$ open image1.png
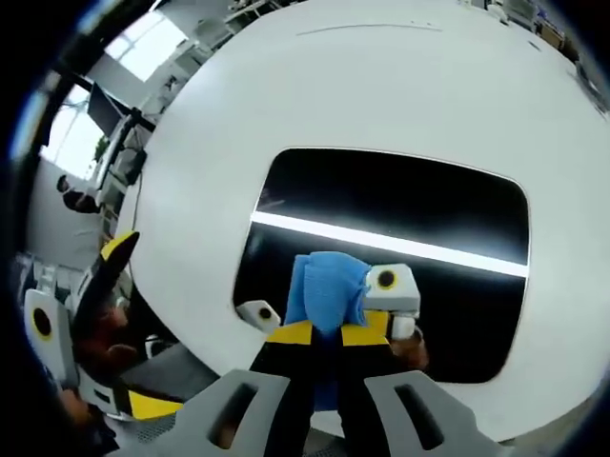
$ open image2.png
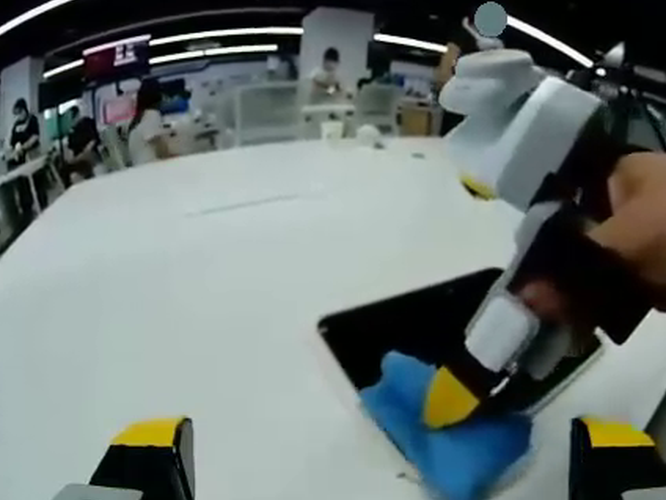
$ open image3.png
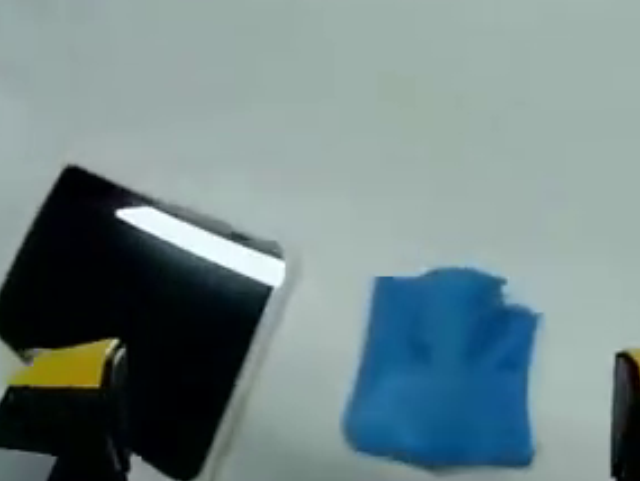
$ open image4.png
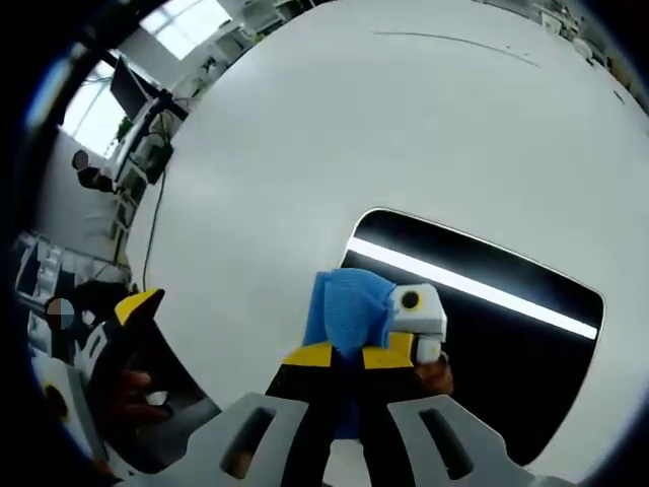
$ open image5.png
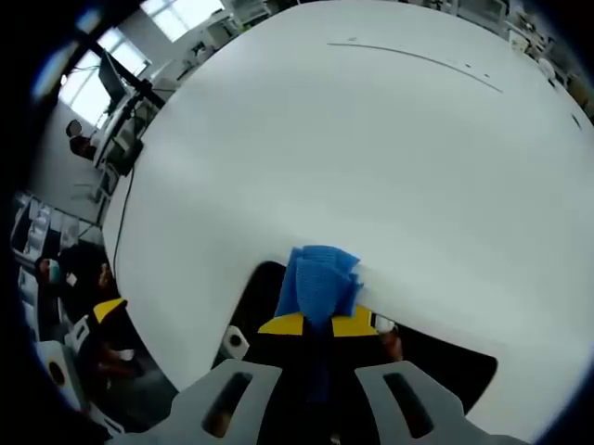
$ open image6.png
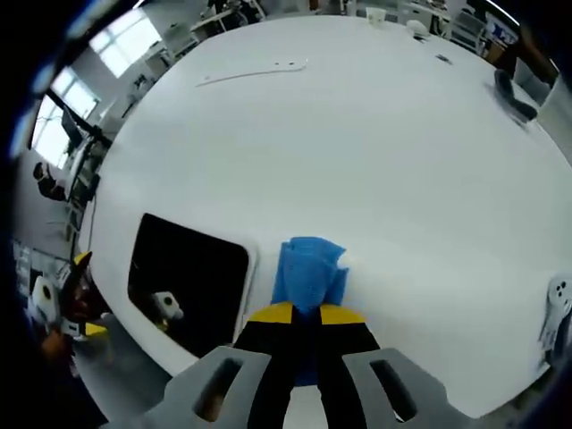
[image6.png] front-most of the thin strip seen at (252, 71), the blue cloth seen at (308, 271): The blue cloth.
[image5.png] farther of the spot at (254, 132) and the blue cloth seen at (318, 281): The spot at (254, 132).
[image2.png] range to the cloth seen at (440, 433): 153 mm.
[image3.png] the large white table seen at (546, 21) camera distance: 295 mm.
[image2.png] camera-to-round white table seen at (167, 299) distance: 316 mm.
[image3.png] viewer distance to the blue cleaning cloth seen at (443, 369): 221 mm.
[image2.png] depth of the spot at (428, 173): 764 mm.
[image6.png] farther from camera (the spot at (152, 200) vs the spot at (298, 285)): The spot at (152, 200).
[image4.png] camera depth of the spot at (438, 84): 162 mm.
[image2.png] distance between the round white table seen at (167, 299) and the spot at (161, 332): 54 mm.
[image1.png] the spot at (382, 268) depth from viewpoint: 122 mm.
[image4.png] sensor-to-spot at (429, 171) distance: 145 mm.
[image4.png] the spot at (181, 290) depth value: 207 mm.
